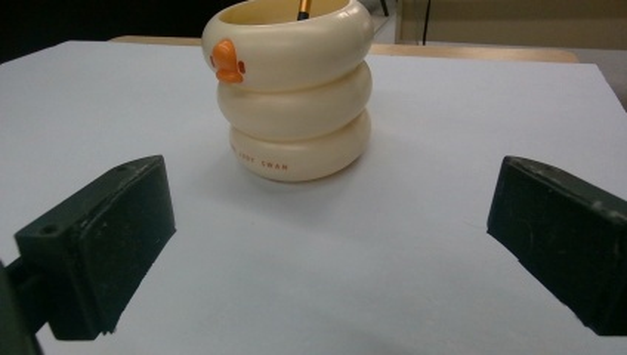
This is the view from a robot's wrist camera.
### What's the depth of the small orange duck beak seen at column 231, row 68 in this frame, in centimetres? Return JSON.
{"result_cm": 16.5}

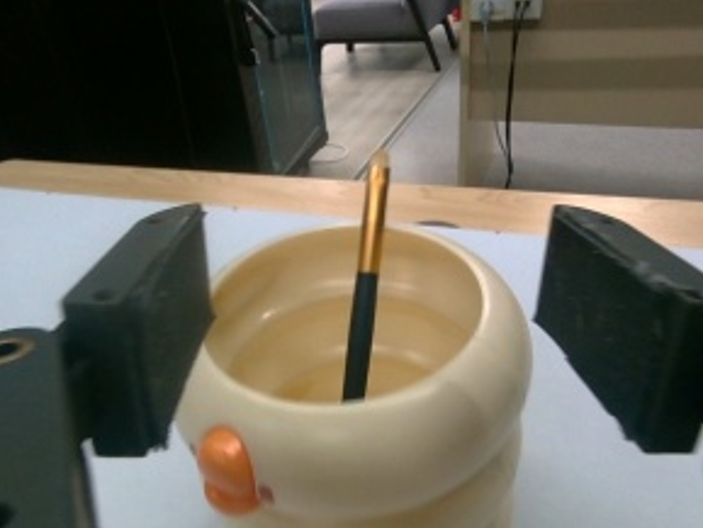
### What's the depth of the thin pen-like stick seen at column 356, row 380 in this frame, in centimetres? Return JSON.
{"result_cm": 14.2}

